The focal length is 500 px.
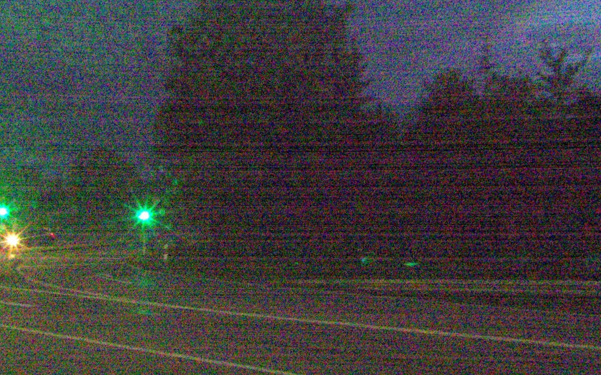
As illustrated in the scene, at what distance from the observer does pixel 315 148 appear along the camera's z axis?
22492 millimetres

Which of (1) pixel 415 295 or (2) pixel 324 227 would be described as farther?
(2) pixel 324 227

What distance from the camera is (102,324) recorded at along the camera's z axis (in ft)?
26.2

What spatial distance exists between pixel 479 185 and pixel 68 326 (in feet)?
45.3

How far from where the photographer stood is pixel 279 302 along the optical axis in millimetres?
11538

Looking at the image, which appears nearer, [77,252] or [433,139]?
[433,139]

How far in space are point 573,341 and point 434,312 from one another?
312 cm

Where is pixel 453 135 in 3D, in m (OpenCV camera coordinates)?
(5.19, -1.68, 18.02)

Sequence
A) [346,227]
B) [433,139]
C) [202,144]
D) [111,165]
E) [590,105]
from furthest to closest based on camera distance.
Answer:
1. [111,165]
2. [202,144]
3. [433,139]
4. [346,227]
5. [590,105]

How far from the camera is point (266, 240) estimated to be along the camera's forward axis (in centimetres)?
2232

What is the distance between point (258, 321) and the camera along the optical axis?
8839 millimetres

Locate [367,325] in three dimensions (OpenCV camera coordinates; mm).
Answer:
(1170, 2344, 8739)

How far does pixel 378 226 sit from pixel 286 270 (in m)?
3.89

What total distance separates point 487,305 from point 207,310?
6.70 m

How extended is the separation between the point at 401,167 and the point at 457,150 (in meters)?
2.01

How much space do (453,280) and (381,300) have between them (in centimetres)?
490

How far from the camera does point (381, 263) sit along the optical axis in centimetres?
1814

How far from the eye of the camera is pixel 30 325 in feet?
25.0

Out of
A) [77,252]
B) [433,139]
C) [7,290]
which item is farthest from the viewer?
[77,252]

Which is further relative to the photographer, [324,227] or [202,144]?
[202,144]

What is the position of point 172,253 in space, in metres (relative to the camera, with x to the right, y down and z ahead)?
(-7.31, 3.61, 27.55)

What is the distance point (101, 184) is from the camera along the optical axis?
67.9 metres

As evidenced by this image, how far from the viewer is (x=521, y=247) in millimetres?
16310
